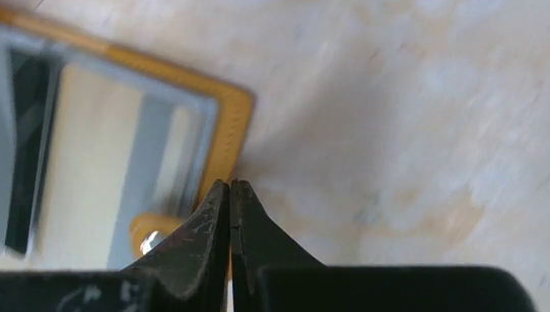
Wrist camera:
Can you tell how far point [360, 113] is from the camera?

About 14.3 cm.

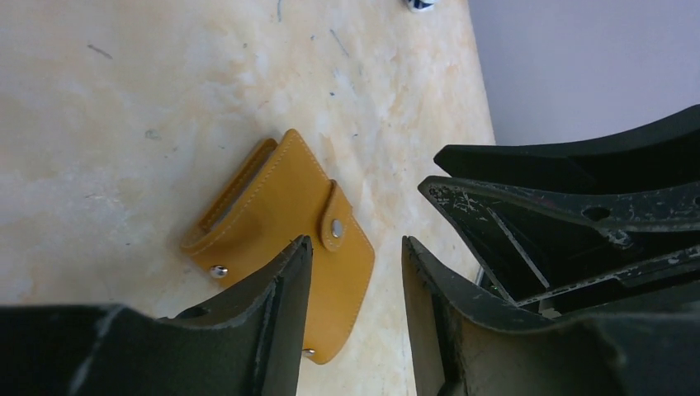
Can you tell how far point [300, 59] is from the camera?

About 20.7 cm.

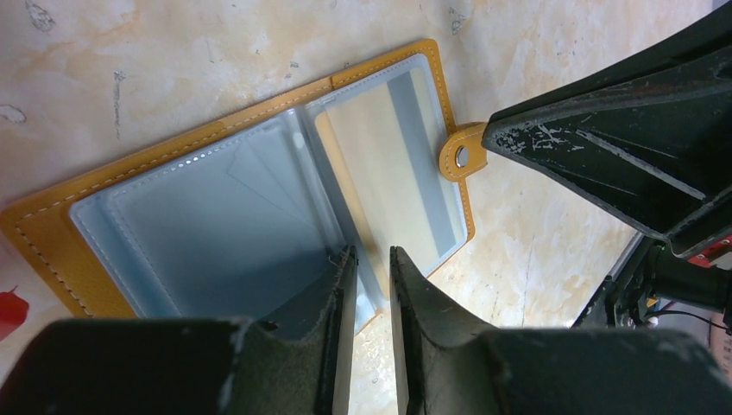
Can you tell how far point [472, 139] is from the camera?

About 17.9 cm.

